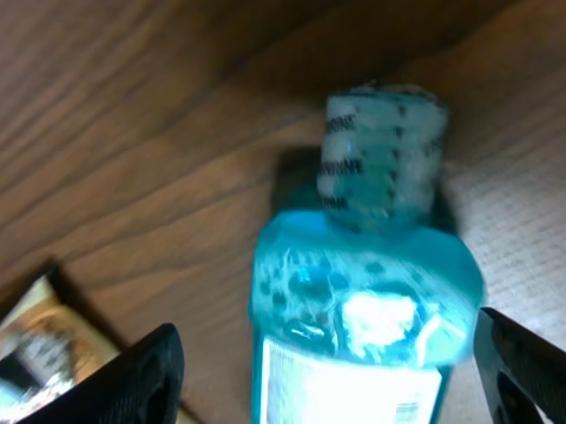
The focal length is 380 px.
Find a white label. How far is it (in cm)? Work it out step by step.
Pixel: (316, 390)
Opposite edges: (262, 380), (438, 388)
Span in pixels = √((438 − 262)² + (388 − 380)²) = 176 px
Actual span ≈ 5.6 cm
Depth = focal length × actual span ÷ span in pixels = 380 × 5.6 ÷ 176 = 12.1 cm
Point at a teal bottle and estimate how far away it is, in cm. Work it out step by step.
Pixel: (366, 298)
Opposite edges: (255, 255), (471, 255)
Span in pixels = 471 − 255 = 216 px
Actual span ≈ 6.3 cm
Depth = focal length × actual span ÷ span in pixels = 380 × 6.3 ÷ 216 = 11.1 cm
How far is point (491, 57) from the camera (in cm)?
11.3
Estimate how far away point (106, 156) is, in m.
0.150
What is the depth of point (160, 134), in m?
0.143
